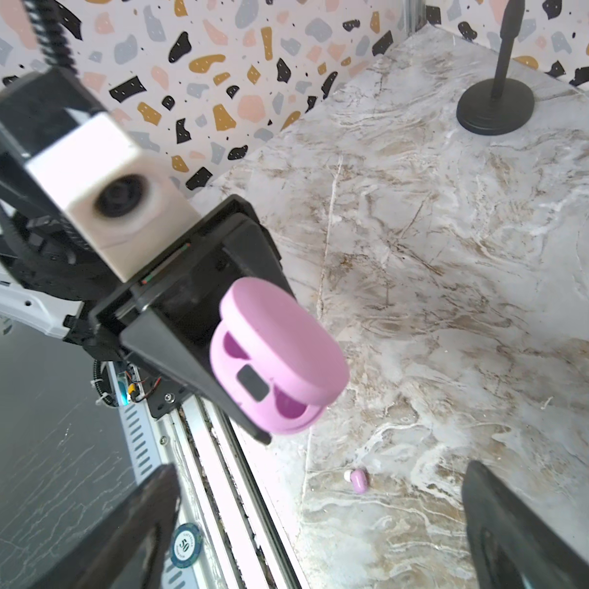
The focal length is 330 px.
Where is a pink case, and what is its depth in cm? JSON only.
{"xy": [270, 338], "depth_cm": 12.4}
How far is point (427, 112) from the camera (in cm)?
58.7
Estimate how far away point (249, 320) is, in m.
0.126
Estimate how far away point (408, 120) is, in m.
0.591
